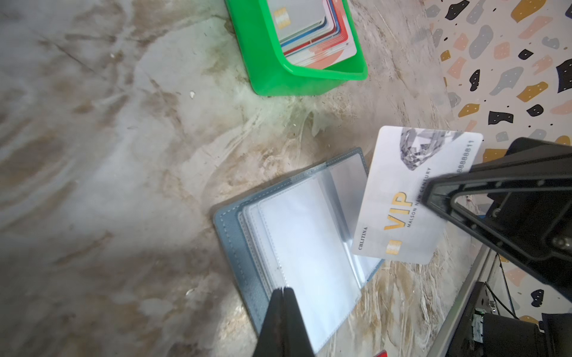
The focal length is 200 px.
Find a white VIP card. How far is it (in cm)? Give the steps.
Position in the image: (400, 229)
Edge pixels: (400, 261), (432, 129)
Size in pixels = √((432 − 400)² + (261 − 129)²) = 136 px
Real size ≈ 8.6 cm
Depth = focal length × real size / size in pixels = 200 × 8.6 / 136 = 12.6 cm
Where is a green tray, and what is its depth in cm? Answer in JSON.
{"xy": [277, 78], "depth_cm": 11.8}
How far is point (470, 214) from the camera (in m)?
0.112
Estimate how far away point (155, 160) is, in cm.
9.7
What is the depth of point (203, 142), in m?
0.113
